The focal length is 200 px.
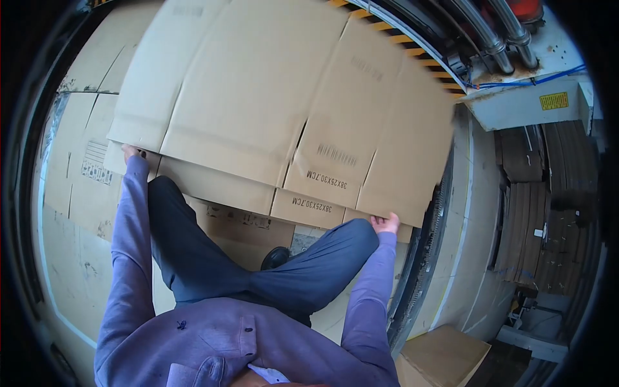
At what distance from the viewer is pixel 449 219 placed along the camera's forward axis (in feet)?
3.780

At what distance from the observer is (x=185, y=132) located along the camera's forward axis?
0.441 meters

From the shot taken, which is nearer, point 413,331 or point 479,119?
point 479,119

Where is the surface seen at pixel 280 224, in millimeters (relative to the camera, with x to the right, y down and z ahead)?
(-118, 106, 743)

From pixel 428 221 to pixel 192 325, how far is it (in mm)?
1111

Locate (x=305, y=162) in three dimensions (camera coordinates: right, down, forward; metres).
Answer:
(-0.016, -0.096, 0.554)

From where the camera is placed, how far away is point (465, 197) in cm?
124.7

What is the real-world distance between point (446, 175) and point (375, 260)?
0.782m

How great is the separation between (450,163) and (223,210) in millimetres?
1179

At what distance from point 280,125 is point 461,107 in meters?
1.692

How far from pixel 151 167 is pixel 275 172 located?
0.387m

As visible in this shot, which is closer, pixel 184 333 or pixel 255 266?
pixel 184 333

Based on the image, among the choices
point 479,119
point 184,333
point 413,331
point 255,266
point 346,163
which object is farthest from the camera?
point 413,331

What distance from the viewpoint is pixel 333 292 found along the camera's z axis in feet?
1.585

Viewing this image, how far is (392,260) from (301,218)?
0.303m

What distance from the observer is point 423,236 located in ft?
3.162

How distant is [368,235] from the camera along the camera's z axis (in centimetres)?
52.5

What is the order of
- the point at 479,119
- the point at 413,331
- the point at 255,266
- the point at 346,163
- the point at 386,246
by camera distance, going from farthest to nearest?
the point at 413,331
the point at 479,119
the point at 255,266
the point at 346,163
the point at 386,246

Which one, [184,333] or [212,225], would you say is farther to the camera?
[212,225]

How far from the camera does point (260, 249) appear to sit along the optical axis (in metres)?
0.719

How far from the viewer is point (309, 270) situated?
1.540 feet

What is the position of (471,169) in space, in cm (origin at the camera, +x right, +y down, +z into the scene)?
(139.8, -23.9, 129.6)

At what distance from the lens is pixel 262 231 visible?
28.43 inches
